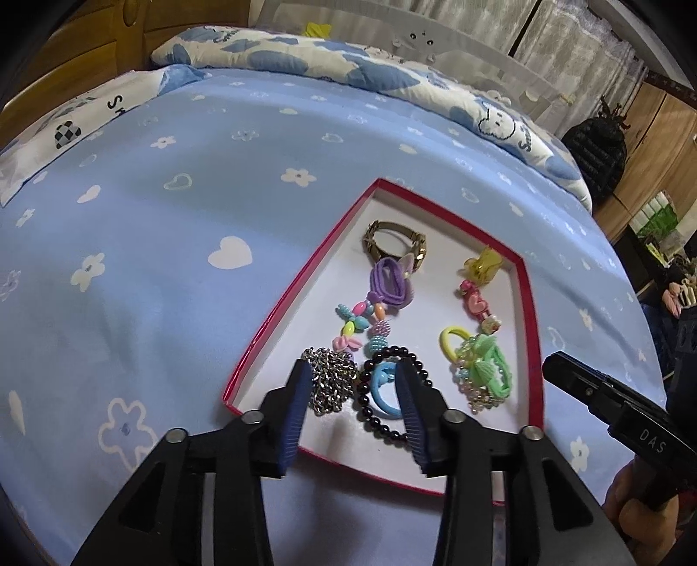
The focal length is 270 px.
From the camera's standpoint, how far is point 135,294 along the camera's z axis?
0.155 metres

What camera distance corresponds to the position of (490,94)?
1.012m

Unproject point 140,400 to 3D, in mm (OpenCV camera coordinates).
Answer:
(-129, 63, 117)

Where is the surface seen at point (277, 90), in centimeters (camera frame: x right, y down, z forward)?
(-18.8, -52.0, 50.8)

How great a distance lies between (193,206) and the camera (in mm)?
228

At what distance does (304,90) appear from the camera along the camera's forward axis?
0.547m

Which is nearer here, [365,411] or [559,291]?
[365,411]

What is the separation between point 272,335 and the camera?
6.31 inches

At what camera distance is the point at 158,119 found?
33.2 centimetres

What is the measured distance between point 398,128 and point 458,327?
1.632ft

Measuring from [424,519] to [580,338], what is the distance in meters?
0.341

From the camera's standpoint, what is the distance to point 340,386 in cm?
16.2

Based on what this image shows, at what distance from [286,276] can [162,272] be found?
104mm

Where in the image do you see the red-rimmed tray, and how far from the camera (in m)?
(283,301), 0.160 m

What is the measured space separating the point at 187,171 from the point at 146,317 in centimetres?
21.2

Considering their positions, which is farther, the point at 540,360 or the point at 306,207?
the point at 306,207

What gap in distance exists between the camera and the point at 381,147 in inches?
16.29

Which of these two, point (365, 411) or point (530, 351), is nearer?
point (365, 411)
